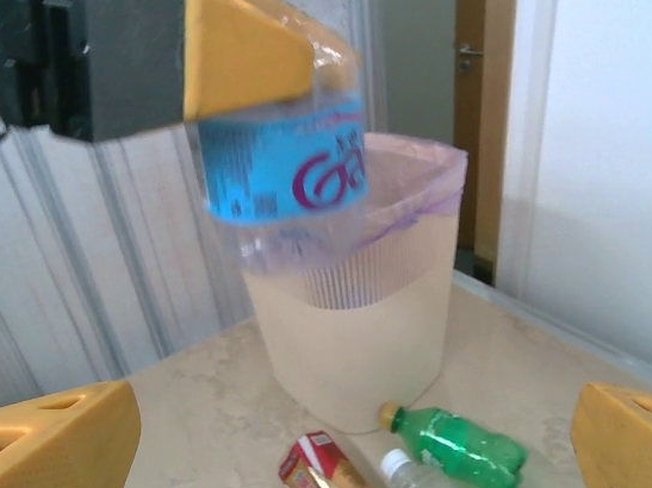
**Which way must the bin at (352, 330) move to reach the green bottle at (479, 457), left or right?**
right

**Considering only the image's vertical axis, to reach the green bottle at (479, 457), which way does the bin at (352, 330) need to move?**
down

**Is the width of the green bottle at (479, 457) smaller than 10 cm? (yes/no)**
Yes

